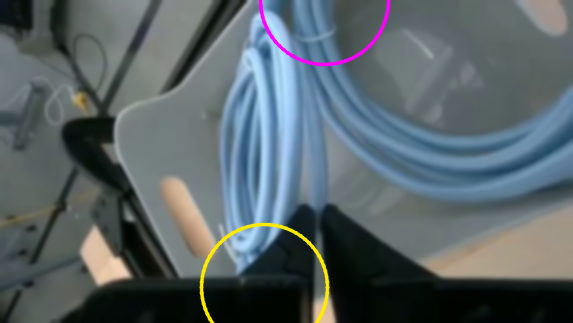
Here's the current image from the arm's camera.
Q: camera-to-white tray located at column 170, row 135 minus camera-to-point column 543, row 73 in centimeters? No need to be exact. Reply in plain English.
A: 5 cm, approximately.
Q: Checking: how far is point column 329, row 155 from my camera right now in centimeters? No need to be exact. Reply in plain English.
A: 19 cm.
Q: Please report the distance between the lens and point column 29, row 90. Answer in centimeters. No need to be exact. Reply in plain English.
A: About 209 cm from the camera.
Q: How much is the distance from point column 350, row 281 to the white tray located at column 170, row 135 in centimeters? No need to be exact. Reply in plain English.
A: Best guess: 16 cm.
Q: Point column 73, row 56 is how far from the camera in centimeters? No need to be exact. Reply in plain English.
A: It's 184 cm away.
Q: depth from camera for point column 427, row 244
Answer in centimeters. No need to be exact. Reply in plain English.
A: It's 17 cm away.
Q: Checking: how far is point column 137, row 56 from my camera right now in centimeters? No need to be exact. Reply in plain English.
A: That's 155 cm.
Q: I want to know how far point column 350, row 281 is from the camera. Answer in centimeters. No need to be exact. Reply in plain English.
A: That's 7 cm.
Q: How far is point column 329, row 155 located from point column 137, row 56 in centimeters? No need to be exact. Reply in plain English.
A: approx 170 cm
